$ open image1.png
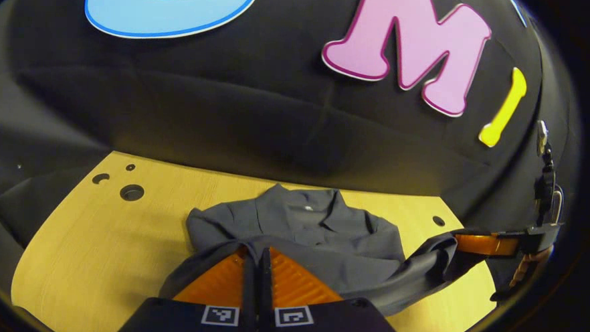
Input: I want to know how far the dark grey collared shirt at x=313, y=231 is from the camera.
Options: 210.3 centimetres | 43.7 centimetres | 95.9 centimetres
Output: 43.7 centimetres
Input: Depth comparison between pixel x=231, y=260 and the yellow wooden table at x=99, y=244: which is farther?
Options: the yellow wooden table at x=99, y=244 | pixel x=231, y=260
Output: the yellow wooden table at x=99, y=244
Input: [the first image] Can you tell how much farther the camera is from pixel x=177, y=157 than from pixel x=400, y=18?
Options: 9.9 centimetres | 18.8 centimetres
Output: 18.8 centimetres
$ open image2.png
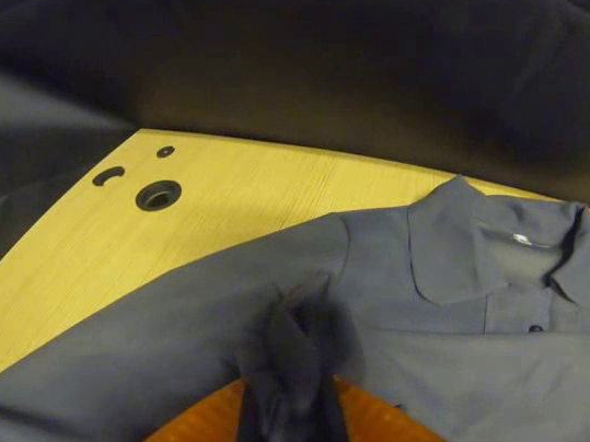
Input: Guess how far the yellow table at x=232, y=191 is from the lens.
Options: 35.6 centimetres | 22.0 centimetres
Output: 35.6 centimetres
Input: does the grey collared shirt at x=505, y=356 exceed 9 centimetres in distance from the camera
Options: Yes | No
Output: Yes
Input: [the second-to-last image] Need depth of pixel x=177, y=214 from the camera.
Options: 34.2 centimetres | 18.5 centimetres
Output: 34.2 centimetres
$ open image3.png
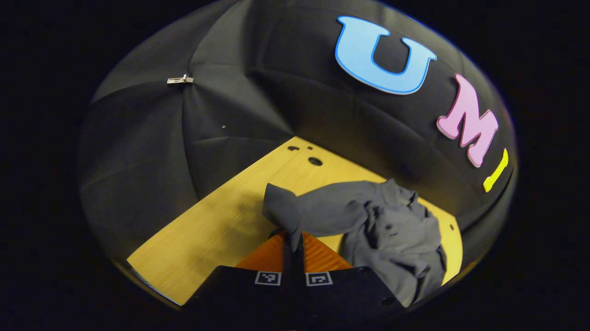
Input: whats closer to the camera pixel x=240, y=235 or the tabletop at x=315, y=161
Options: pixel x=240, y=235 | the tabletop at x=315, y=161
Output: pixel x=240, y=235
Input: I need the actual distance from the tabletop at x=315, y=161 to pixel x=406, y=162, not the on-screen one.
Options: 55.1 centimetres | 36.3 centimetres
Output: 36.3 centimetres
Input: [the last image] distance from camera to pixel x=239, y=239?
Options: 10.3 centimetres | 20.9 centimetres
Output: 20.9 centimetres
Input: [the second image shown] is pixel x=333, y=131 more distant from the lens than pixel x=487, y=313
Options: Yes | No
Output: Yes
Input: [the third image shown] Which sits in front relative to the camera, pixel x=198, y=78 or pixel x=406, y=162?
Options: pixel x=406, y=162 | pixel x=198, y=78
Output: pixel x=198, y=78
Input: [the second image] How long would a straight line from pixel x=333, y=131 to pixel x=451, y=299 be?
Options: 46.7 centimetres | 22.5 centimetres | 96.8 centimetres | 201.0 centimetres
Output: 22.5 centimetres
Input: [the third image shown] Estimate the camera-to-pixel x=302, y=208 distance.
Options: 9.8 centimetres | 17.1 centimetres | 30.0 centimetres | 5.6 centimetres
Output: 30.0 centimetres
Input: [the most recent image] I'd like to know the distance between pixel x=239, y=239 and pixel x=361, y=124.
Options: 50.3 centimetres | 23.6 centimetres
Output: 50.3 centimetres
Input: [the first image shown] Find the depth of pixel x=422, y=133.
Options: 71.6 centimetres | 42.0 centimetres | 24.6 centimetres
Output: 42.0 centimetres
